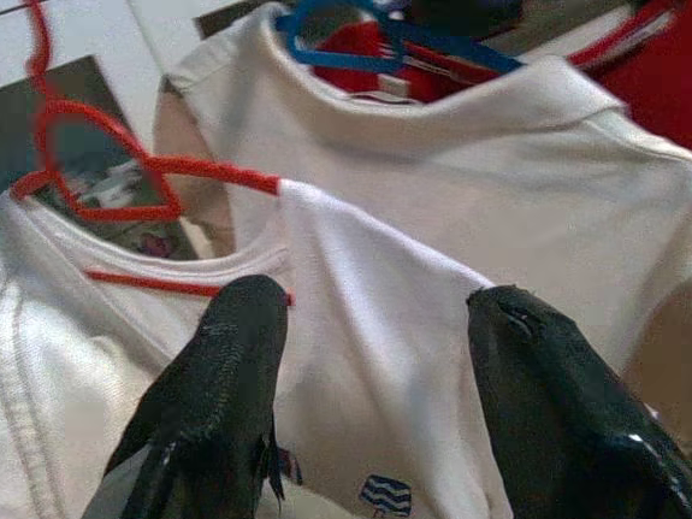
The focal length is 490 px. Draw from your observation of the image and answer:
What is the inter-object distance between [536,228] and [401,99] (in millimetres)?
137

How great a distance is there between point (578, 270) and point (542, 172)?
0.05m

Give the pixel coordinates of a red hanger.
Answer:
(94, 176)

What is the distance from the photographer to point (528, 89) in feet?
0.66

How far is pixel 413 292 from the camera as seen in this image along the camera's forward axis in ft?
0.64

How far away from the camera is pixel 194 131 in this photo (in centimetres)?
32.5

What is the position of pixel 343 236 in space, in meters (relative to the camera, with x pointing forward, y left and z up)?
(0.197, 0.001, 0.009)

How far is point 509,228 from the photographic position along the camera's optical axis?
0.23 meters

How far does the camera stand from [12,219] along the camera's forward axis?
0.25 metres

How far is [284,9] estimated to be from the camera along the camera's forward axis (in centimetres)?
27.7

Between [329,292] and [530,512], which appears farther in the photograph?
[329,292]

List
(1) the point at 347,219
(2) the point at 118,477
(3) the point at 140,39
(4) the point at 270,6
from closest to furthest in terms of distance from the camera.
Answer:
(2) the point at 118,477, (1) the point at 347,219, (4) the point at 270,6, (3) the point at 140,39

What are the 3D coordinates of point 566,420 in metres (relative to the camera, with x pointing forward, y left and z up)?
(0.063, -0.028, -0.021)

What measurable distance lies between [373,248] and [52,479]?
130 mm

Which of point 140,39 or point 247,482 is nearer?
point 247,482

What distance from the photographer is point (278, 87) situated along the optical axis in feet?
0.91

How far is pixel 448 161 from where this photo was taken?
0.24 m
